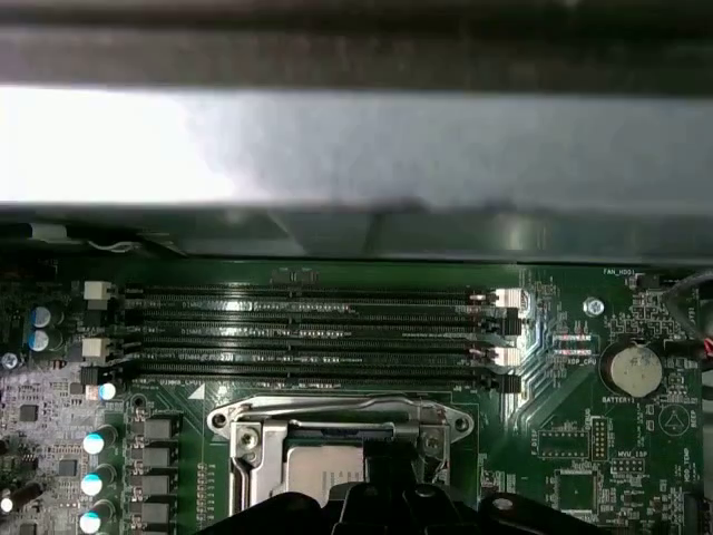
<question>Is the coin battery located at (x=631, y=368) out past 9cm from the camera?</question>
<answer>yes</answer>
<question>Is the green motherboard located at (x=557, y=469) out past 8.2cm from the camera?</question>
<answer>yes</answer>
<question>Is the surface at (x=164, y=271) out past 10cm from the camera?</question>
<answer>yes</answer>
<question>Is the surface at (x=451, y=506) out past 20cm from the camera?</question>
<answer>no</answer>
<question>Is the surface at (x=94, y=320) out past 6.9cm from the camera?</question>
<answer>yes</answer>
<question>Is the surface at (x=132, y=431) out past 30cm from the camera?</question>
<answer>no</answer>
